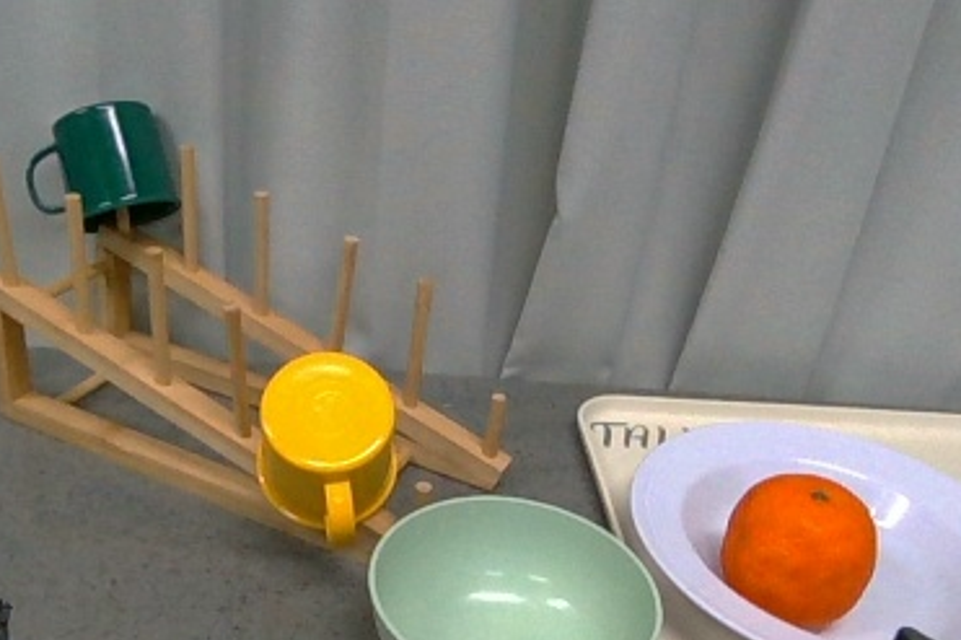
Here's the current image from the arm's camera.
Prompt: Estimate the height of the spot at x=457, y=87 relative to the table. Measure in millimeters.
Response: 208 mm

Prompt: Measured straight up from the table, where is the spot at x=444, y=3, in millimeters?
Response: 256 mm

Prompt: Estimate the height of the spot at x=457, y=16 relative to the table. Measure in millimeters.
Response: 249 mm

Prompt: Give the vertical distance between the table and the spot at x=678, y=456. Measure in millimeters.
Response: 26 mm

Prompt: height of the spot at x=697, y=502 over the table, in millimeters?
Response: 17 mm

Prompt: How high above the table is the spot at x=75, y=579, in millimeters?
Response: 0 mm

